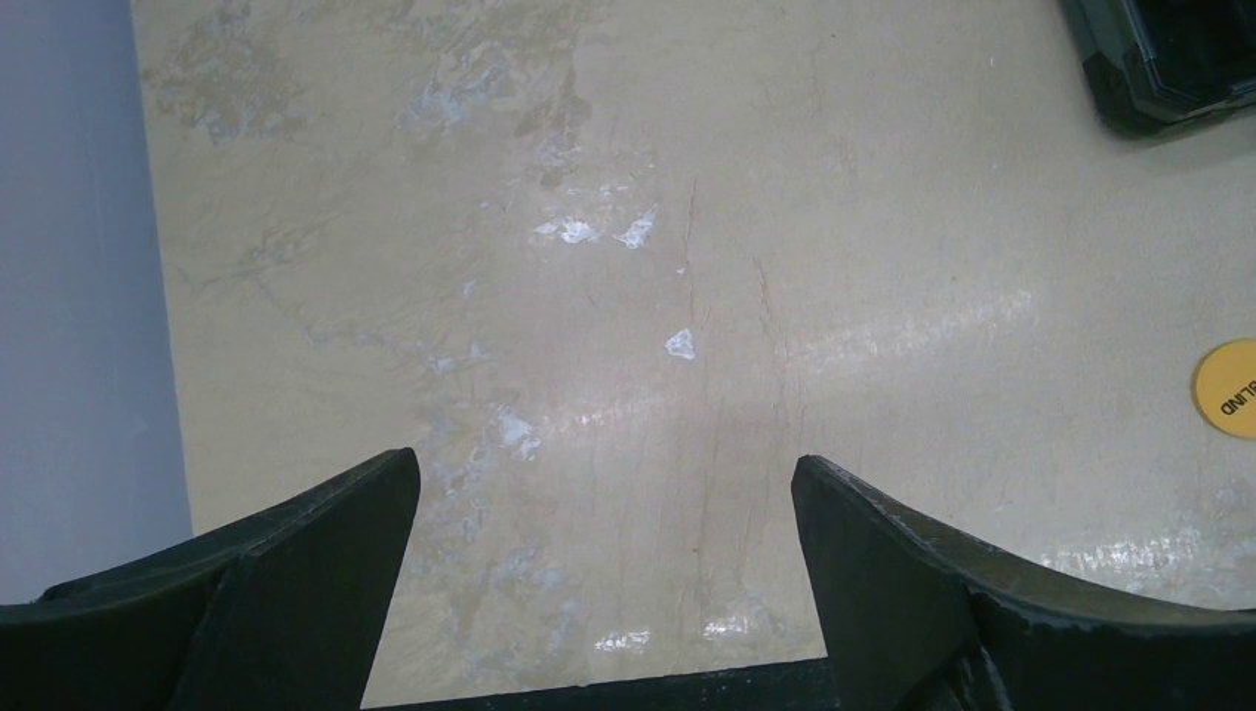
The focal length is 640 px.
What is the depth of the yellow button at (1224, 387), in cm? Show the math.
Physical span: about 4.2 cm
Endpoints: (1224, 345), (1224, 431)
Apparent span = 431 - 345 = 86 px
Depth = focal length * physical span / apparent span = 640 * 4.2 / 86 = 31.3 cm
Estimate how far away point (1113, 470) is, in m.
0.32
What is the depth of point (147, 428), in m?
0.42
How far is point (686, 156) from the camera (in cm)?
36.9
